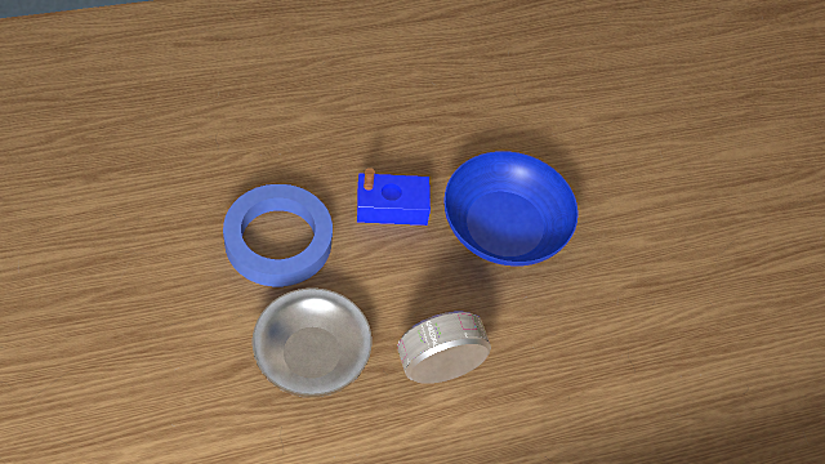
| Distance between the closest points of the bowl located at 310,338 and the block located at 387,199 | 105 mm |
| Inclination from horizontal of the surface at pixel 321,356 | 0° |
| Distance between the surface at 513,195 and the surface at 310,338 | 285 mm |
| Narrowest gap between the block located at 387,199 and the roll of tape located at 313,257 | 30 mm |
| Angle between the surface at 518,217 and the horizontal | 0° |
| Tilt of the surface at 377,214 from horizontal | 89° |
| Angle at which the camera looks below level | 56° |
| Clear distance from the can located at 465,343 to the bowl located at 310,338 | 25 mm |
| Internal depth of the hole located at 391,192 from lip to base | 7 mm |
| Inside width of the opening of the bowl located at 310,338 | 111 mm |
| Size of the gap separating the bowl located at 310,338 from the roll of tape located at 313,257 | 23 mm |
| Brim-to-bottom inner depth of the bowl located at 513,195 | 35 mm |
